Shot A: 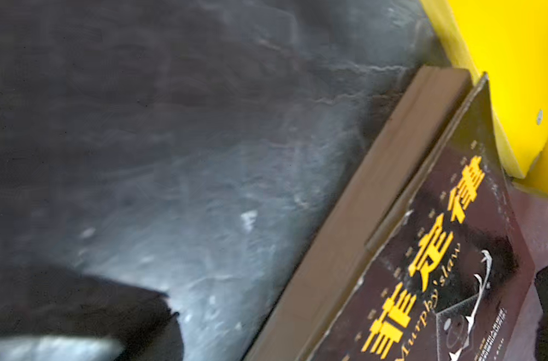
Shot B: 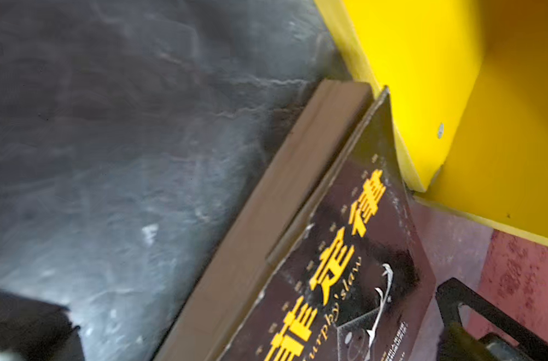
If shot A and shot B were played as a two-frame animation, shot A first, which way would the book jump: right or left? left
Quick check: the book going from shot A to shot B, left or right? left
